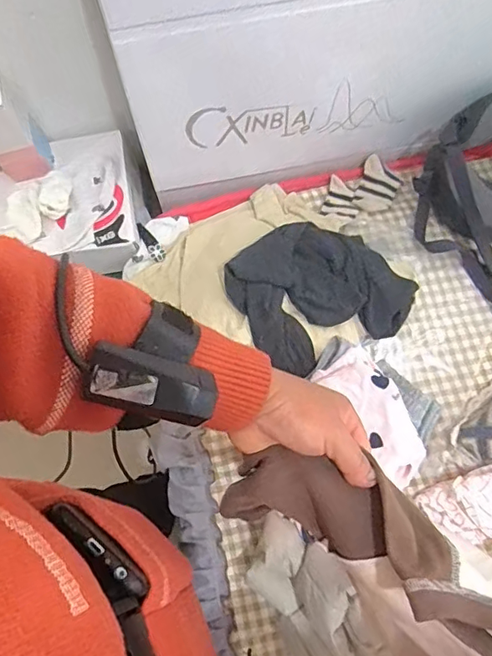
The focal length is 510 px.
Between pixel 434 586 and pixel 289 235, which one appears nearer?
pixel 434 586

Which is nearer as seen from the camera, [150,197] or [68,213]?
[68,213]

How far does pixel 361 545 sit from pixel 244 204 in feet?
2.07

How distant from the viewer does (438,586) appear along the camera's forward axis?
1.073ft

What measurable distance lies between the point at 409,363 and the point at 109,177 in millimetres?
567

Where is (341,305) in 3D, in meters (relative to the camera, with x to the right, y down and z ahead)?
(0.142, -0.033, 0.760)

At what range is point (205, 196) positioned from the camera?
0.89 m

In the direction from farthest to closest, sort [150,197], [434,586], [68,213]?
[150,197] → [68,213] → [434,586]

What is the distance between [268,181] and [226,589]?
25.20 inches

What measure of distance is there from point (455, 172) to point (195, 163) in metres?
0.40

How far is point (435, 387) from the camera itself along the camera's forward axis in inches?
30.47

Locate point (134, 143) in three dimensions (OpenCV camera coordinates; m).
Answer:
(-0.201, -0.333, 0.923)

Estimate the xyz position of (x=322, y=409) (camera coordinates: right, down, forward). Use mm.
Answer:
(53, 56, 354)

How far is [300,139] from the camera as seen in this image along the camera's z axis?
0.82m

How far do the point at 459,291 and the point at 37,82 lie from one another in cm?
76.7

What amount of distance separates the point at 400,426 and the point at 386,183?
1.424 feet

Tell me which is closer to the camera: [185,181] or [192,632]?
[192,632]

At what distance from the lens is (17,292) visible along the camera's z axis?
260 millimetres

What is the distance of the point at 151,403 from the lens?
0.27 meters

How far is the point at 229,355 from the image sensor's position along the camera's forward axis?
0.34m

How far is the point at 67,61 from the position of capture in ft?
2.72

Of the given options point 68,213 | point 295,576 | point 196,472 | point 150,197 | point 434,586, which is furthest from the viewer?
point 150,197

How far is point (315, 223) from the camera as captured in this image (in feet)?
2.66
